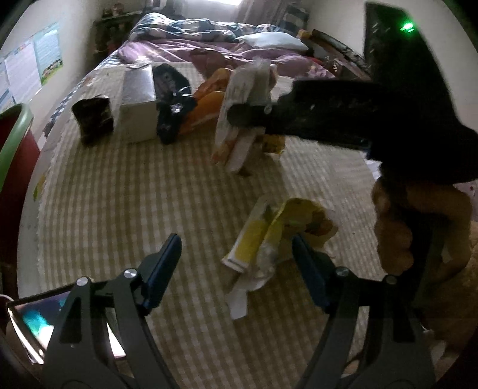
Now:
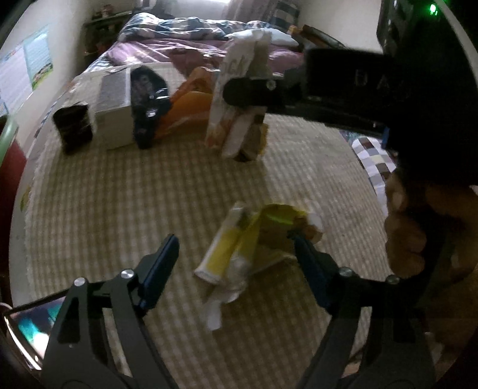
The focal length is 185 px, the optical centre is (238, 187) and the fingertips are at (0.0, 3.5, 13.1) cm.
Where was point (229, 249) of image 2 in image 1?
[256, 239]
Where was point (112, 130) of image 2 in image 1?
[136, 124]
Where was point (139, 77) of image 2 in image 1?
[161, 74]
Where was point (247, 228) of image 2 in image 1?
[272, 221]
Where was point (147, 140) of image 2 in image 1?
[171, 136]
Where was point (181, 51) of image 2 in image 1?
[202, 51]
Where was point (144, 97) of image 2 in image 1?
[166, 94]
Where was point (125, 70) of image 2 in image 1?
[146, 66]
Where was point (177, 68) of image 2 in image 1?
[196, 68]
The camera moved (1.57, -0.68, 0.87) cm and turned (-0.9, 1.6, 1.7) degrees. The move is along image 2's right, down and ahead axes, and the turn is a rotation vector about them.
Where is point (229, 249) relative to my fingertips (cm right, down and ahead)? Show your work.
Same point in image 1: (256, 239)
Lens distortion: small
With the camera's turn undone = (256, 239) rotated by (0.9, -1.6, -1.7) degrees = (252, 235)
Parallax in x = 252 - 229 = 23 px
Pixels from centre = 252 - 238 = 14 px
Depth = (focal length * move right - pixels from centre * move ahead) / parallax = (185 * 1.57 - 14 * 0.87) / 23 = (290.45 - 12.18) / 23 = 278.27 / 23 = 12.1 cm
Right of the camera = (x - centre x) * depth / focal length = (229 - 238) * 12.1 / 185 = -0.6 cm
Down from the camera = (y - centre y) * depth / focal length = (249 - 187) * 12.1 / 185 = 4.1 cm
Offset = (right, down, depth) - fingertips = (-0.6, 4.1, 12.1) - (0.0, 3.5, 13.1) = (-0.6, 0.6, -1.0) cm
Is that point where the fingertips would close? yes
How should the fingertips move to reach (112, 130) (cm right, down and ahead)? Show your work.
Same point in image 1: (136, 124)
Lens distortion: too large to triangulate
Depth by eye ~ 14.7 cm
Right of the camera ~ -12.7 cm
Down from the camera ~ -5.8 cm
Offset = (right, down, depth) - fingertips = (-12.7, -5.8, 14.7) - (0.0, 3.5, 13.1) = (-12.7, -9.3, 1.6) cm
Is that point where the fingertips would close? no
